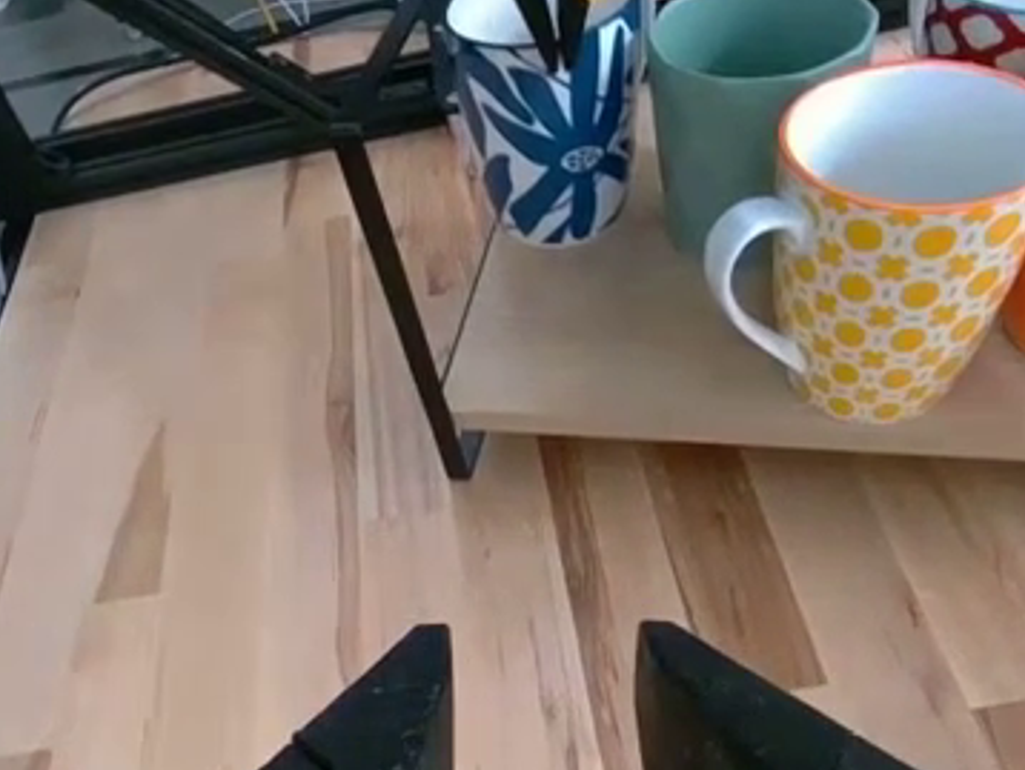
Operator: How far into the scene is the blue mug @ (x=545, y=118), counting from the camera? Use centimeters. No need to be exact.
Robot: 40 centimeters
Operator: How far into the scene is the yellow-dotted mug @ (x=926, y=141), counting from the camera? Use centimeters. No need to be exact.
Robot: 31 centimeters
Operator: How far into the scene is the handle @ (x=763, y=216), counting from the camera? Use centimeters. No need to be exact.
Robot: 30 centimeters
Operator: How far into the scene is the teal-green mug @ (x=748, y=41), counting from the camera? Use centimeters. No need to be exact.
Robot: 40 centimeters
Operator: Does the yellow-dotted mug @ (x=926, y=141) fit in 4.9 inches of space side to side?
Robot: yes
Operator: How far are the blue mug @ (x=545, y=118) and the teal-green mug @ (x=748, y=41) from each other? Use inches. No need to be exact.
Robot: 4 inches
